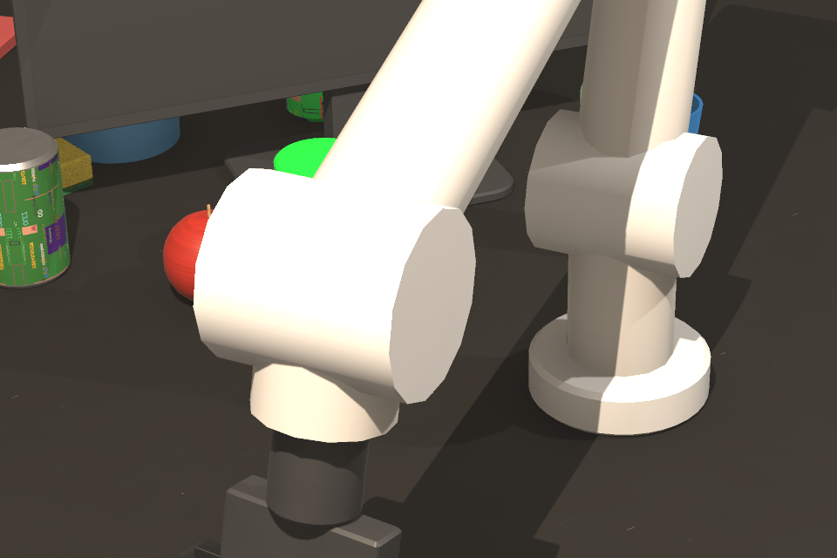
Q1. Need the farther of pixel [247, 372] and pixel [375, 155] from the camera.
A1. Pixel [247, 372] is more distant.

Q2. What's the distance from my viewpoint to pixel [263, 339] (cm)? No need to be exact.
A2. Roughly 109 cm from the viewpoint.

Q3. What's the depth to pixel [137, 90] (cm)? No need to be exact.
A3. I'd estimate 180 cm.

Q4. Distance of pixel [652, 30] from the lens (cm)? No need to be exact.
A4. About 148 cm from the camera.

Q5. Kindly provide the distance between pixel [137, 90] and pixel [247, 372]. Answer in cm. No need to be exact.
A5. They're about 29 cm apart.

